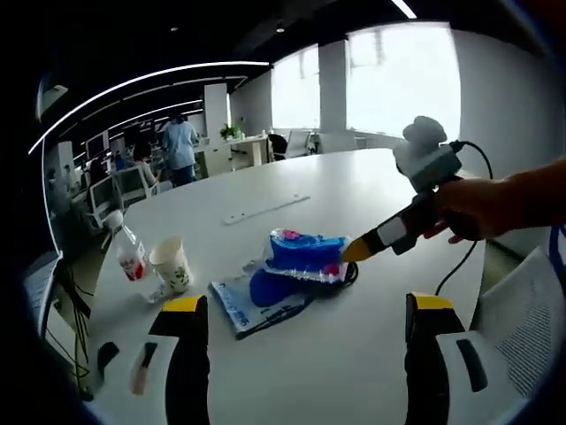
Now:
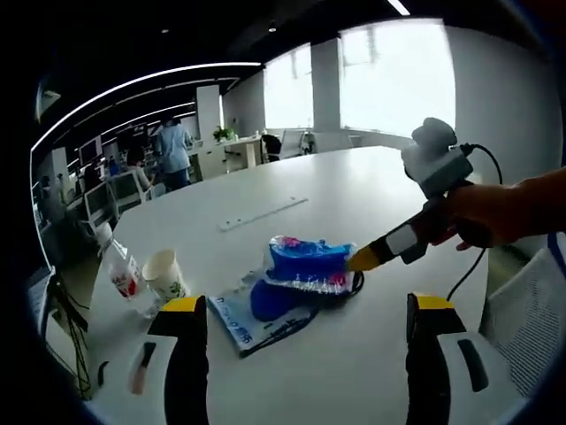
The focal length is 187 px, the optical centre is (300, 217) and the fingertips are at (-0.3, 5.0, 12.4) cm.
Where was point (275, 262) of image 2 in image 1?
[275, 253]
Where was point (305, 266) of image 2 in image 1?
[302, 257]
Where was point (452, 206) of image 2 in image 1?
[441, 200]
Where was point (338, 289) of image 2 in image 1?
[332, 278]
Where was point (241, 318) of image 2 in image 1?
[240, 303]
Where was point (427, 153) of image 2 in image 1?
[418, 150]
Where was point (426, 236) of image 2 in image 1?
[416, 228]
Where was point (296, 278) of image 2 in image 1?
[293, 267]
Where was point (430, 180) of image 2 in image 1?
[420, 174]
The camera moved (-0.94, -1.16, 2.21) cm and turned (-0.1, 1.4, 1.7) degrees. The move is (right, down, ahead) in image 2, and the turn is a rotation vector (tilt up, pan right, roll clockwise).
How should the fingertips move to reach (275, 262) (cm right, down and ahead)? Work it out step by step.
Same point in image 1: (275, 253)
Lens distortion: small
Without the rotation = (275, 253) rotated by (0.1, -1.4, -1.7) degrees = (271, 254)
Shift in y = 254 - 262 = -8 px, too small to triangulate
Depth by eye ≈ 29.0 cm
Right of the camera = (x - centre x) × depth / focal length = (275 - 300) × 29.0 / 187 = -3.9 cm
Down from the camera = (y - centre y) × depth / focal length = (262 - 217) × 29.0 / 187 = 7.0 cm
From the fingertips = (right, down, depth) - fingertips = (-3.9, 7.0, 29.0) - (-0.3, 5.0, 12.4) = (-3.6, 2.0, 16.6) cm
Between the fingers? no
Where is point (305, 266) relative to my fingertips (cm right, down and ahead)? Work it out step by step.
Same point in image 1: (302, 257)
Lens distortion: too large to triangulate
Depth by eye ≈ 27.7 cm
Right of the camera ≈ 0.8 cm
Down from the camera ≈ 7.4 cm
From the fingertips = (right, down, depth) - fingertips = (0.8, 7.4, 27.7) - (-0.3, 5.0, 12.4) = (1.1, 2.4, 15.3) cm
Between the fingers? no
